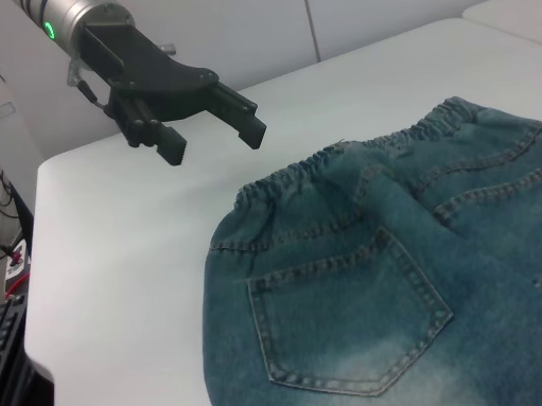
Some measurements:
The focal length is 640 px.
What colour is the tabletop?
The tabletop is white.

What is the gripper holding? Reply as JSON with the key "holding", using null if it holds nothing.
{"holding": null}

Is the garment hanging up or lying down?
The garment is lying down on a flat surface.

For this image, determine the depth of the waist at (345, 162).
approximately 21.2 inches

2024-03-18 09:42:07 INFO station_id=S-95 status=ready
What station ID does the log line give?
The station ID is S-95.

